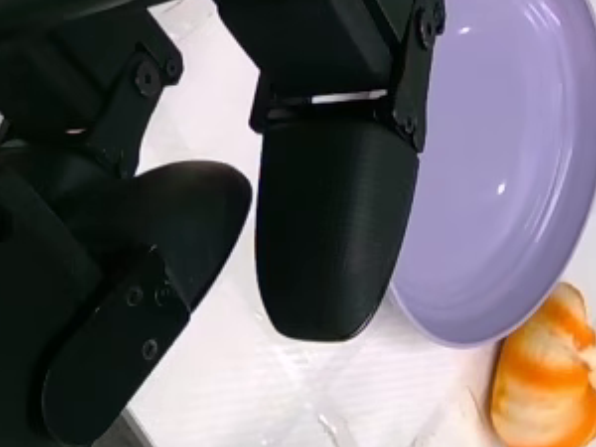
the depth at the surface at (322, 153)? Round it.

0.13 m

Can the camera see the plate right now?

Yes

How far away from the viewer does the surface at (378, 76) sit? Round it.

0.13 m

